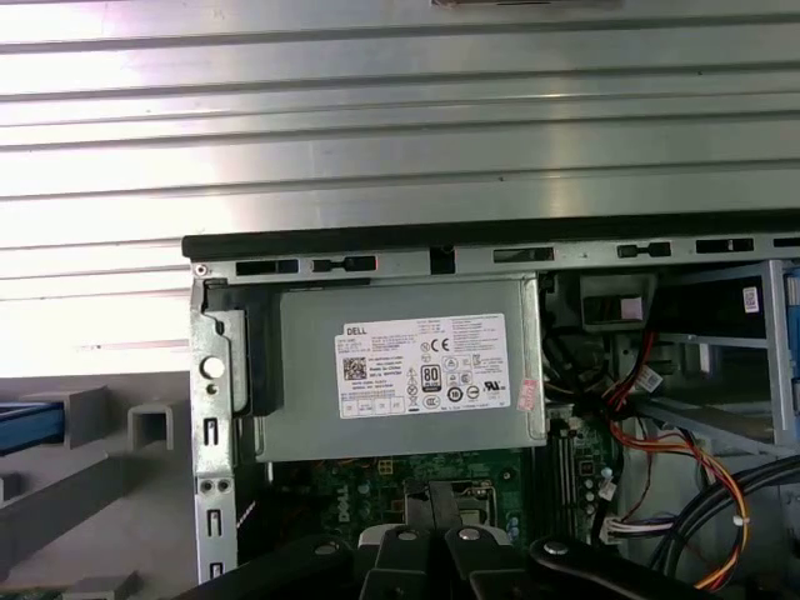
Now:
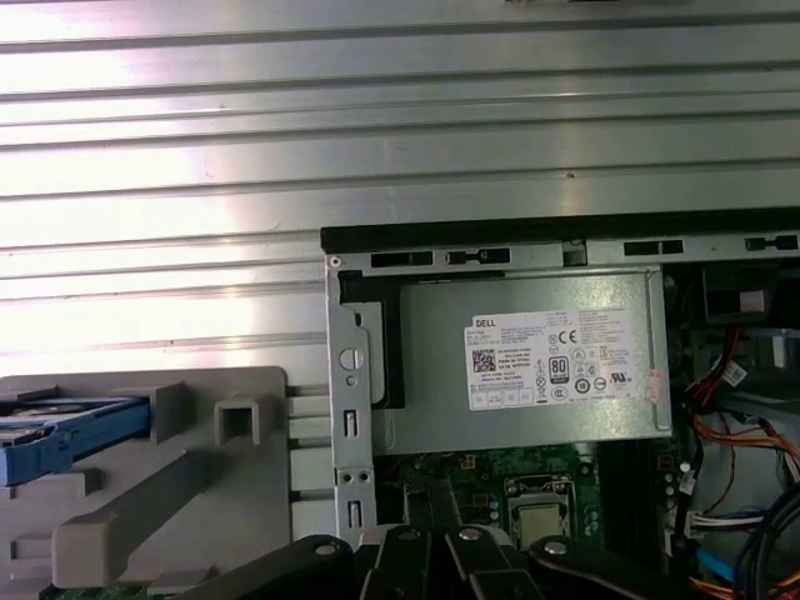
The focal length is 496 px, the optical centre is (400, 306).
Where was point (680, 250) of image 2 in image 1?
[551, 257]
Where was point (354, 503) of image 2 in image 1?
[214, 511]
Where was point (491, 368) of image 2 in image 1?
[362, 376]
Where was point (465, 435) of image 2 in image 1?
[336, 443]
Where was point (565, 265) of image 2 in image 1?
[433, 273]
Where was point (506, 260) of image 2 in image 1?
[372, 268]
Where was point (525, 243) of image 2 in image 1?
[392, 250]
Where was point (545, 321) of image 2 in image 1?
[417, 329]
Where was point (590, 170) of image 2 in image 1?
[517, 174]
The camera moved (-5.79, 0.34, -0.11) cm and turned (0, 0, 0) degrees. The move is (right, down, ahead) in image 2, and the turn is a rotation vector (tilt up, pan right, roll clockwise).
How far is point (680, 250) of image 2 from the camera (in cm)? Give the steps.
Same point in image 1: (551, 257)
Lens distortion: small
Without the rotation = (551, 257) rotated by (0, 0, 0) degrees = (551, 257)
Disparity in x = 551 - 680 = -129 px
Pixels from centre = 551 - 400 = 151 px
Depth = (focal length × move right - pixels from centre × move ahead) / disparity = (496 × (-5.79) - 151 × (-0.11)) / (-129) = (-2871.84 - (-16.61)) / (-129) = -2855.23 / (-129) = 22.1 cm
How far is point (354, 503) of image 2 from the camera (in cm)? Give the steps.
Same point in image 1: (214, 511)
Lens distortion: small
Without the rotation = (214, 511) rotated by (0, 0, 0) degrees = (214, 511)
Disparity in x = 214 - 354 = -140 px
Pixels from centre = 214 - 400 = -186 px
Depth = (focal length × move right - pixels from centre × move ahead) / disparity = (496 × (-5.79) - (-186) × (-0.11)) / (-140) = (-2871.84 - 20.46) / (-140) = -2892.3 / (-140) = 20.7 cm
